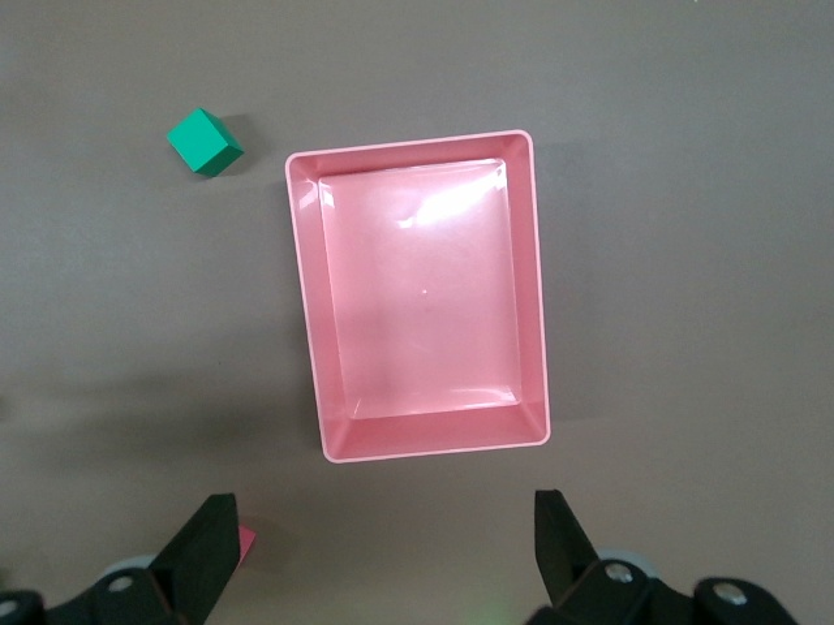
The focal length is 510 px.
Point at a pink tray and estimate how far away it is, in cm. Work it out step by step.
Position in the image: (534, 287)
Edge pixels: (305, 310), (541, 286)
Size in the image = √((541 - 305)² + (310 - 286)²) = 237 px
True size ≈ 24.5 cm
Depth = focal length · true size / size in the image = 510 · 24.5 / 237 = 52.7 cm
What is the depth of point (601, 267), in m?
0.598
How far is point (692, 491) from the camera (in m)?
0.643
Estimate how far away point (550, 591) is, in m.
0.133
